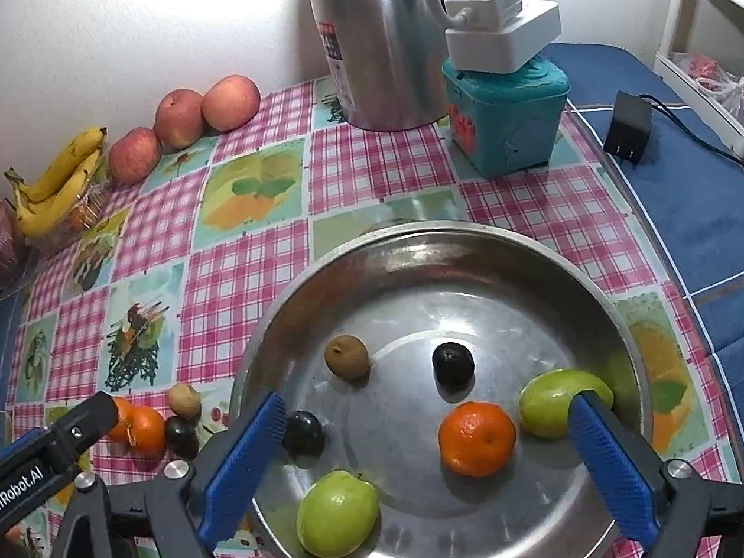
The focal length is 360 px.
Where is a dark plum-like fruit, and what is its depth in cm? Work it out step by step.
Pixel: (454, 365)
Endpoints: (433, 370), (473, 361)
Apparent size = sqrt((473 - 433)**2 + (370 - 361)**2) = 41 px
Physical size ~ 2.3 cm
Distance from the camera = focal length * physical size / apparent size = 360 * 2.3 / 41 = 20.2 cm
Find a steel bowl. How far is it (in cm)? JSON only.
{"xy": [457, 552], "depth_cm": 16.4}
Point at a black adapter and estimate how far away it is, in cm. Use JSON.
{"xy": [627, 136], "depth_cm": 26.1}
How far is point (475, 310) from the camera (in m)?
0.230
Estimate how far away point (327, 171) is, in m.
0.305
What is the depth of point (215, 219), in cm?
29.6
